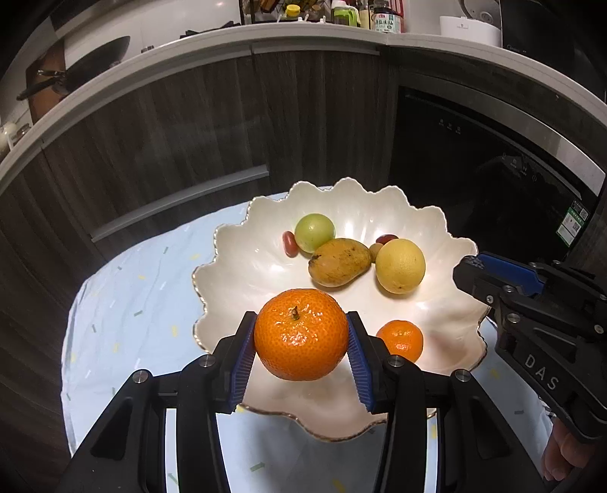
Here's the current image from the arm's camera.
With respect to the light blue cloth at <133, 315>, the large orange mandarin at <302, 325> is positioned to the right in the frame.
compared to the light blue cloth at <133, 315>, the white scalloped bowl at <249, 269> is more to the right in this shot.
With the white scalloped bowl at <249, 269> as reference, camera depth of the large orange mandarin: closer.
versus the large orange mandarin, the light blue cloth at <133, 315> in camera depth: farther
